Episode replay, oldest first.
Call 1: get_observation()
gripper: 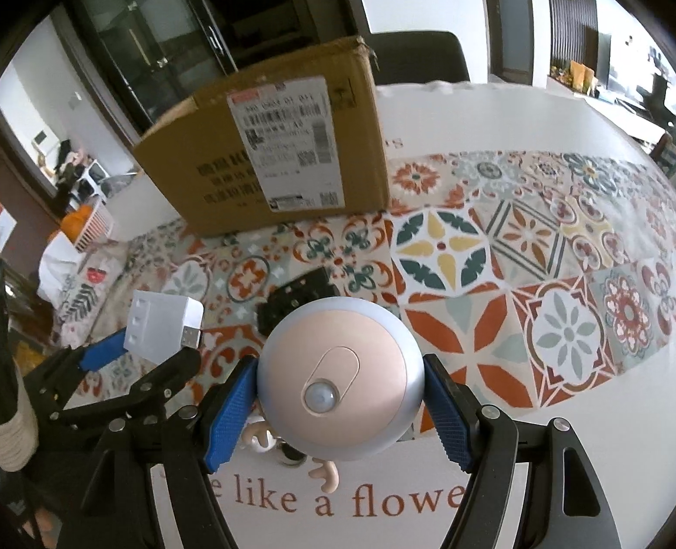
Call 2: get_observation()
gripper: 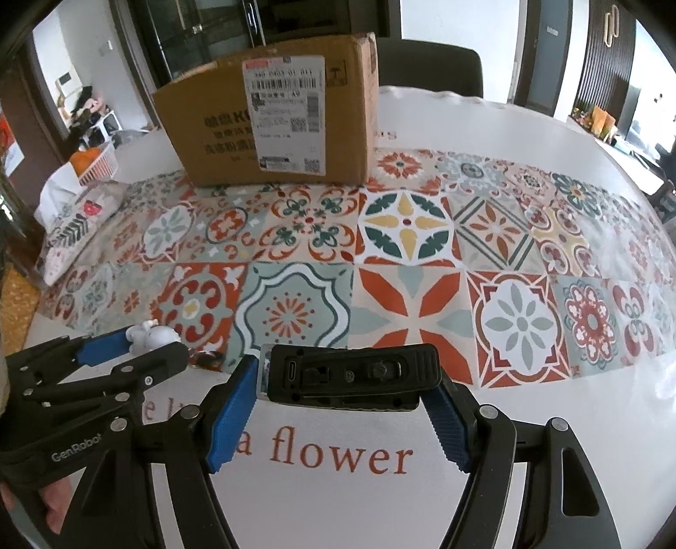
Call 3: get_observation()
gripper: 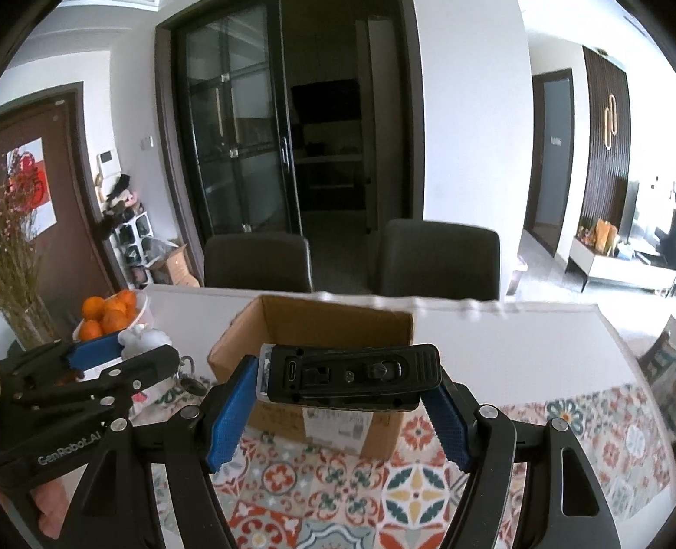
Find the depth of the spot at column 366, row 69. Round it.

47 in

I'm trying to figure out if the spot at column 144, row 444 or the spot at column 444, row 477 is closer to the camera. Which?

the spot at column 144, row 444

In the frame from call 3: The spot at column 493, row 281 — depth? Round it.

27 in

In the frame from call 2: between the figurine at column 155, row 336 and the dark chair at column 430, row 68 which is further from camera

the dark chair

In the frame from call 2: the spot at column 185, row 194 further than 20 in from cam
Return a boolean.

false

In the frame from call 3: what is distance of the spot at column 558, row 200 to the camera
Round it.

92 in

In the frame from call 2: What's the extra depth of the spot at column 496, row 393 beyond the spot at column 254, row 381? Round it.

2 in

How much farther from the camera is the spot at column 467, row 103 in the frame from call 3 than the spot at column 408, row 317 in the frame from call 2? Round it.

32 in

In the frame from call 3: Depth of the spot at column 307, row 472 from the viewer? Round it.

11 in

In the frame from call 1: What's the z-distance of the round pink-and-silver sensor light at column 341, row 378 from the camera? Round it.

4 in

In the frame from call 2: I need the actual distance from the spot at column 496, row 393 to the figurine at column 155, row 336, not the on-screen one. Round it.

9 in

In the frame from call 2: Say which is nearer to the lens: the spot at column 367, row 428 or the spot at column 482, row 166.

the spot at column 367, row 428

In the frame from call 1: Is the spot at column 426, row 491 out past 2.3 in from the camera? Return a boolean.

true

